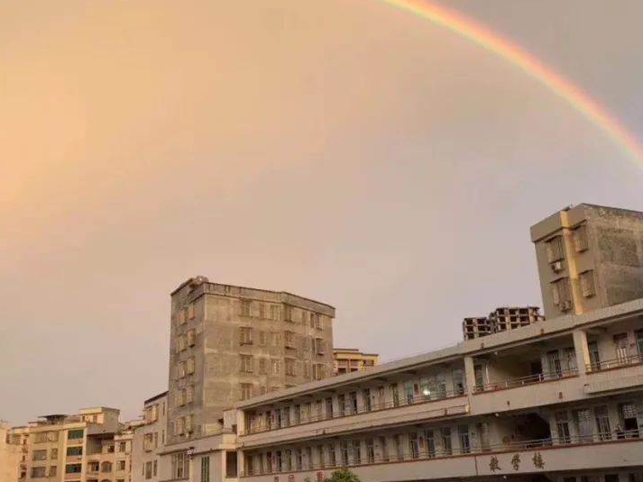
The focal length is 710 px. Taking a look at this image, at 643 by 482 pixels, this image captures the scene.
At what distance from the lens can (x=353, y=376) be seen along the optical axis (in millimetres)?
48319

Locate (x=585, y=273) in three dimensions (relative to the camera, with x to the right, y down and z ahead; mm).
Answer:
(16138, 2030, 44192)

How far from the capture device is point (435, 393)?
43387 mm

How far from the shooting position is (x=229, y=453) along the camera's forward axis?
59938mm

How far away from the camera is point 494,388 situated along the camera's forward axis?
38.4 meters

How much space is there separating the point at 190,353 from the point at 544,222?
34.9 metres

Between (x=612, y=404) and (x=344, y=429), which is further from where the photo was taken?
(x=344, y=429)

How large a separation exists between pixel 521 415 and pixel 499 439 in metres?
1.79

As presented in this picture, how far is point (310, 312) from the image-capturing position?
72.9m

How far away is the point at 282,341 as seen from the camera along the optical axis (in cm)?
6866

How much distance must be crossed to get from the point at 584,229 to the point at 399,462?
18236 millimetres

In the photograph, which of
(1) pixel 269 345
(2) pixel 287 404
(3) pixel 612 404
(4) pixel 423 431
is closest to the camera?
(3) pixel 612 404

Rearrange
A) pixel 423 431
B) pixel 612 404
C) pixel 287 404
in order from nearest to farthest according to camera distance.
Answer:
1. pixel 612 404
2. pixel 423 431
3. pixel 287 404

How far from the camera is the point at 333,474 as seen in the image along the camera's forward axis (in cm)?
4505

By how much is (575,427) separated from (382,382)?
48.4 ft

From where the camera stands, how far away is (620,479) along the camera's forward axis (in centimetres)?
3314

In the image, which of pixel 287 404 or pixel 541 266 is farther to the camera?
pixel 287 404

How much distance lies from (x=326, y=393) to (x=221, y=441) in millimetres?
12733

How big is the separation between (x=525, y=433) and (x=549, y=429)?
1.63 meters

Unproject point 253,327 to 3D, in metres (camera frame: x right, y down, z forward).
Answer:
(-6.46, 8.28, 67.16)

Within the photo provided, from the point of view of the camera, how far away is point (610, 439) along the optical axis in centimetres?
3337

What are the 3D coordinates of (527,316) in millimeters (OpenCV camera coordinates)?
(19012, 7081, 66551)

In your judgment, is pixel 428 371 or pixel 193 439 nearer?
pixel 428 371
